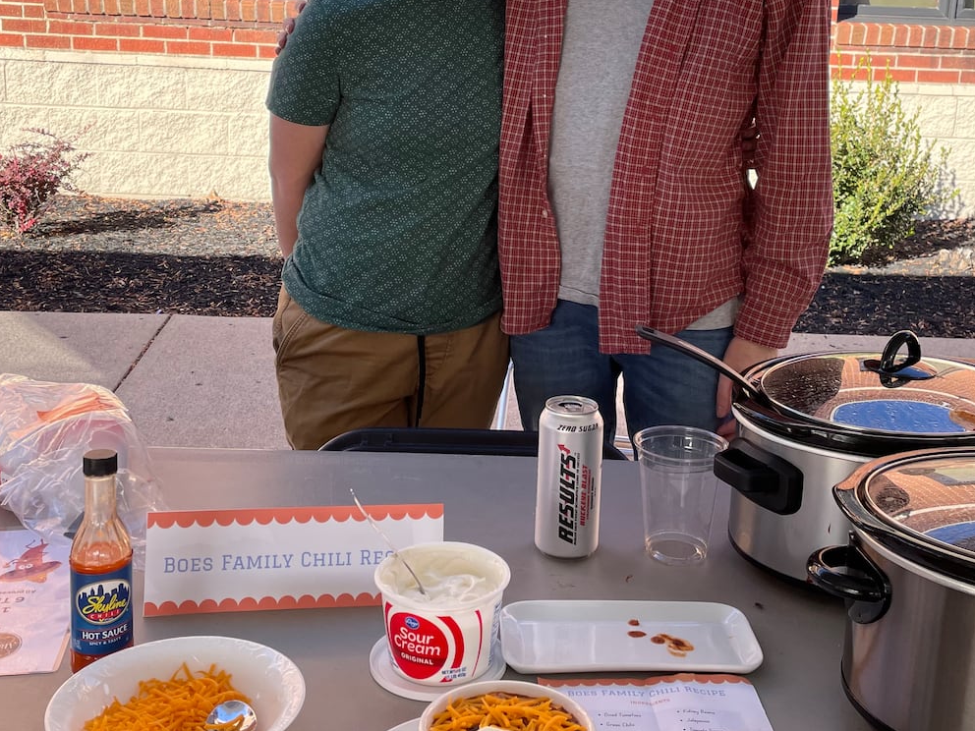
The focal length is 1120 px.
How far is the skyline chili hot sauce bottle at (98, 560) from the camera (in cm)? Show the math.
Edge pixels: (99, 449), (102, 657)
Real size ≈ 23.6 cm
Size in the image = √((102 - 99)² + (657 - 449)²) = 208 px
Distance from the camera = focal length · real size / size in the image = 1120 · 23.6 / 208 = 127.1 cm
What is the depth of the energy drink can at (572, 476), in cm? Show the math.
Edge pixels: (572, 395), (565, 558)
Real size ≈ 22.7 cm
Size in the image = √((572 - 565)² + (558 - 395)²) = 163 px
Distance from the camera = focal length · real size / size in the image = 1120 · 22.7 / 163 = 156.0 cm
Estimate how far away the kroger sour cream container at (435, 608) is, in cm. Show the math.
Edge pixels: (441, 542), (441, 684)
Real size ≈ 16.2 cm
Size in the image = 684 - 542 = 142 px
Distance from the camera = focal length · real size / size in the image = 1120 · 16.2 / 142 = 127.8 cm
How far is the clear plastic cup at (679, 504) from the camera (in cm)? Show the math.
Edge pixels: (680, 425), (673, 564)
Real size ≈ 20.2 cm
Size in the image = √((680 - 673)² + (564 - 425)²) = 139 px
Distance from the camera = focal length · real size / size in the image = 1120 · 20.2 / 139 = 162.8 cm
